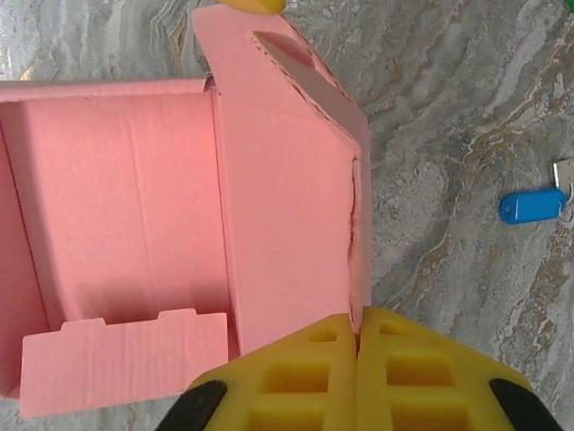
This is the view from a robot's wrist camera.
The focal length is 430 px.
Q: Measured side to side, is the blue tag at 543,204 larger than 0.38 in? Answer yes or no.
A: yes
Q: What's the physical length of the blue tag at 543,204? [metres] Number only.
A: 0.049
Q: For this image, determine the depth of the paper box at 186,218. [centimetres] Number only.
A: 23.1
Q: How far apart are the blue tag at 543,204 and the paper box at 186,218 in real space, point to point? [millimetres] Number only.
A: 229
